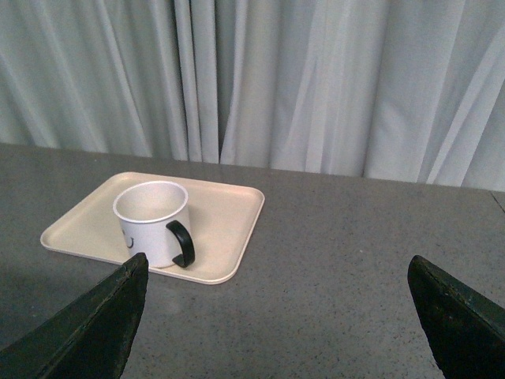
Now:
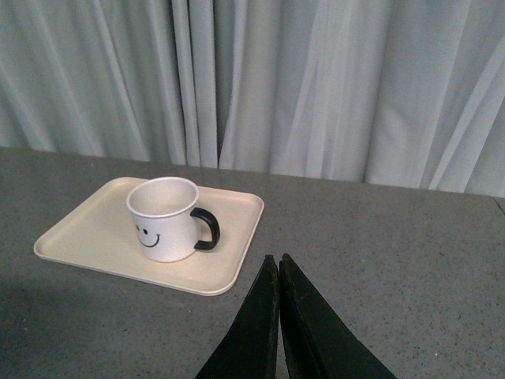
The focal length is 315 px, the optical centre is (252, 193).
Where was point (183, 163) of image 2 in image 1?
[185, 158]
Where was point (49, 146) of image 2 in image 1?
[53, 142]
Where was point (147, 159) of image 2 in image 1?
[150, 154]
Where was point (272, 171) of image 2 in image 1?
[273, 166]
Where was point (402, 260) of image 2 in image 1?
[399, 251]
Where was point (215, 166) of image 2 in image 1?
[216, 162]
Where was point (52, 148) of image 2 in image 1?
[56, 145]
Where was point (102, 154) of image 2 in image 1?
[106, 150]
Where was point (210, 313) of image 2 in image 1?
[212, 300]
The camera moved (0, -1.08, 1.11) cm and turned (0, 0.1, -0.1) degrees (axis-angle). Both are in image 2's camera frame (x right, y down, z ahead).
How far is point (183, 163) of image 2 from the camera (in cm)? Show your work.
Same point in image 1: (185, 158)
Lens distortion: small
With the camera's turn undone = (185, 158) rotated by (0, -0.1, 0.1) degrees = (184, 158)
Disparity in y = 158 - 163 = -5 px, too small to triangulate
Estimated depth ≈ 68.0 cm
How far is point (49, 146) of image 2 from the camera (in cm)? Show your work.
Same point in image 1: (53, 142)
Lens distortion: small
With the camera's turn undone = (53, 142) rotated by (0, -0.1, 0.1) degrees = (52, 142)
Disparity in y = 142 - 146 = -4 px, too small to triangulate
Estimated depth ≈ 75.6 cm
